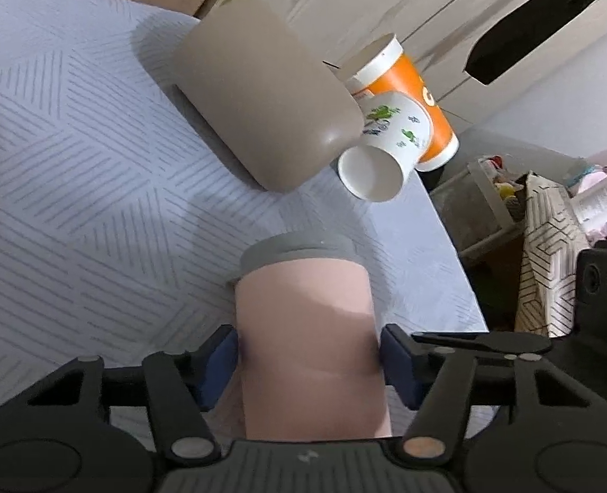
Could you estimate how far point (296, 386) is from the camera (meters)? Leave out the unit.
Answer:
0.136
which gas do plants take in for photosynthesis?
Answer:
carbon dioxide
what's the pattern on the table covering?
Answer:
It has groups of short parallel lines running in different directions.
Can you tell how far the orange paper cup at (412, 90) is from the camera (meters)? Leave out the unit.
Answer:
0.343
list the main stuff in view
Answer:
pink container with grey lid, beige container, two paper cups, table covering, gripper
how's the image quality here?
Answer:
It's a bit soft, but the main objects are clear enough to make out.
